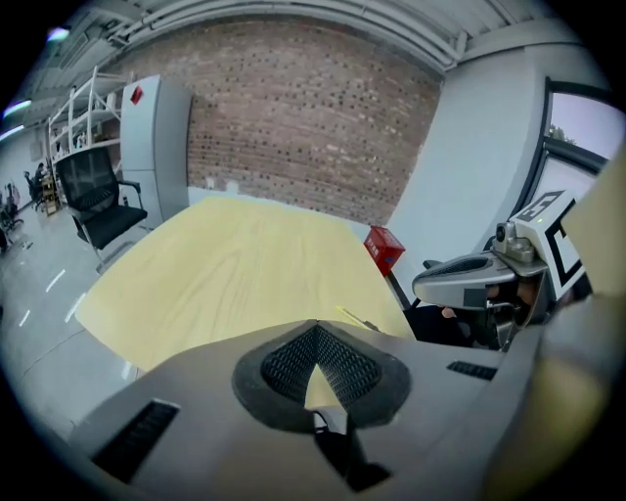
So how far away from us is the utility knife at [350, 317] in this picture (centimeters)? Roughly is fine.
22 cm.
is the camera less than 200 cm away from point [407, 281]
yep
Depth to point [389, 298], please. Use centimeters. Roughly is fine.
Point [389, 298] sits about 28 cm away.
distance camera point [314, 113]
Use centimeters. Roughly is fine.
That's 112 cm.
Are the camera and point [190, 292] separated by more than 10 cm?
yep
